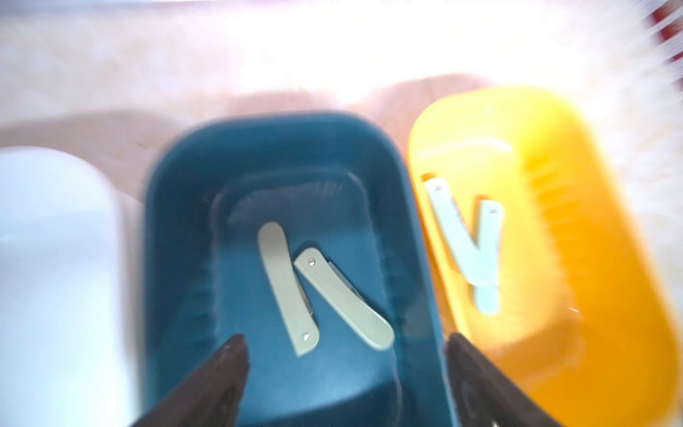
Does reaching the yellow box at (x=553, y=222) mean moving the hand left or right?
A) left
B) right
B
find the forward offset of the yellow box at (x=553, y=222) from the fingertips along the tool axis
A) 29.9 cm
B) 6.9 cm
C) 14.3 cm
C
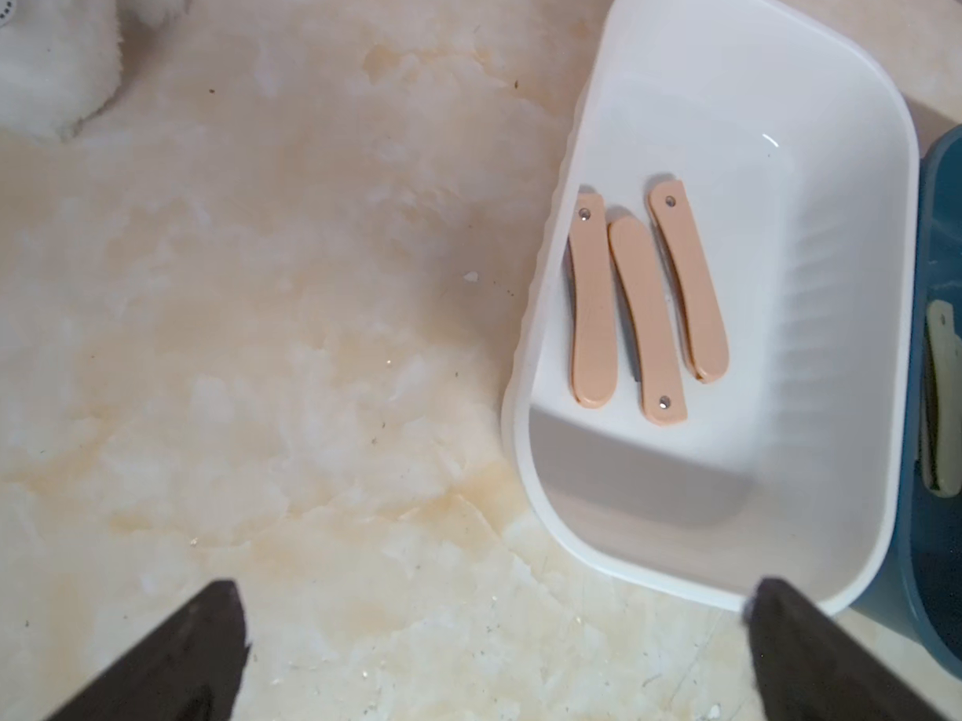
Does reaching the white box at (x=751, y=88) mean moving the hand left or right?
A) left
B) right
B
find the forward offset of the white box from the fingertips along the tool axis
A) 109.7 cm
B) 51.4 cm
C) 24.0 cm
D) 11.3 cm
C
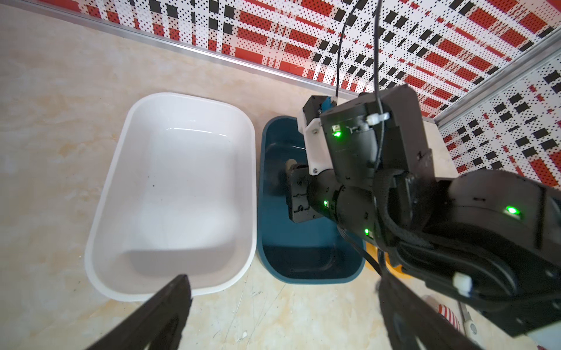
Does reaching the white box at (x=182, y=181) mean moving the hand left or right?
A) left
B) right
A
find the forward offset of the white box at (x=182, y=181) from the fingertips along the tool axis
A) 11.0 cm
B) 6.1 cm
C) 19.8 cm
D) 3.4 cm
C
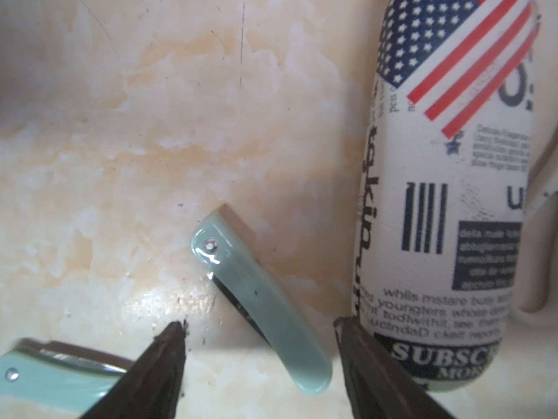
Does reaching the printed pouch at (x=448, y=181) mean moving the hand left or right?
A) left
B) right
B
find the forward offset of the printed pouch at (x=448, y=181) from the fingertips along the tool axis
1.8 cm
